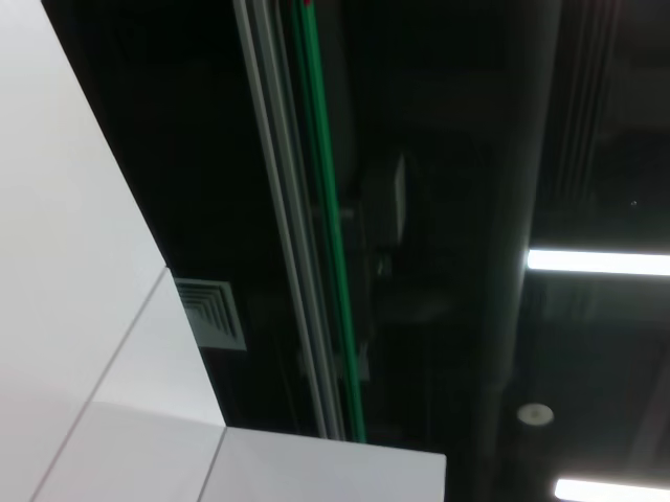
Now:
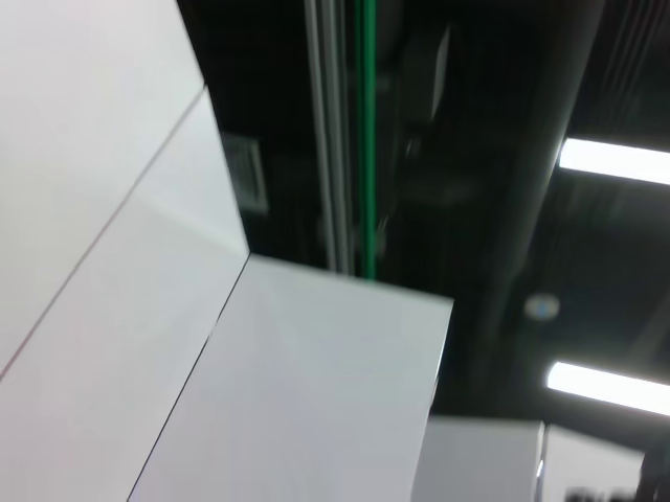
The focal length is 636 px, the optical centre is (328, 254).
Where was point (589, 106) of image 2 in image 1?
[547, 214]
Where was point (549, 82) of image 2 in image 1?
[504, 197]
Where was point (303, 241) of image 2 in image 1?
[284, 374]
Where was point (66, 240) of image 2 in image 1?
[23, 465]
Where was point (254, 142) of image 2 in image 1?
[226, 284]
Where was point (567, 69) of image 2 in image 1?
[520, 184]
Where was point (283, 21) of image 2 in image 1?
[243, 168]
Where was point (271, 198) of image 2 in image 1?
[248, 335]
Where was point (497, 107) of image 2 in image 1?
[459, 224]
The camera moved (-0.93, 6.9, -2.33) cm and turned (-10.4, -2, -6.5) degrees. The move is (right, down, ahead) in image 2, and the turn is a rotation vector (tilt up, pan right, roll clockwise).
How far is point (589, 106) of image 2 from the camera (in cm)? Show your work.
Same point in image 1: (547, 214)
Lens distortion: small
Corrected for the turn = (547, 214) rotated by (10.4, 2, 6.5) degrees = (588, 122)
Shift in y = 122 - 106 = 16 px
Pixels from centre = 122 - 254 = -132 px
Depth = (focal length * move down - pixels from centre * move ahead) / shift = (636 * 6.9 - (-132) * (-2.33)) / 16 = (4388.4 - 307.56) / 16 = 4080.84 / 16 = 255.1 cm
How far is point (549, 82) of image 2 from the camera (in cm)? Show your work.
Same point in image 1: (504, 197)
Lens distortion: small
Corrected for the turn = (504, 197) rotated by (10.4, 2, 6.5) degrees = (546, 99)
Shift in y = 99 - 82 = 17 px
Pixels from centre = 99 - 254 = -155 px
Depth = (focal length * move down - pixels from centre * move ahead) / shift = (636 * 6.9 - (-155) * (-2.33)) / 17 = (4388.4 - 361.15) / 17 = 4027.25 / 17 = 236.9 cm
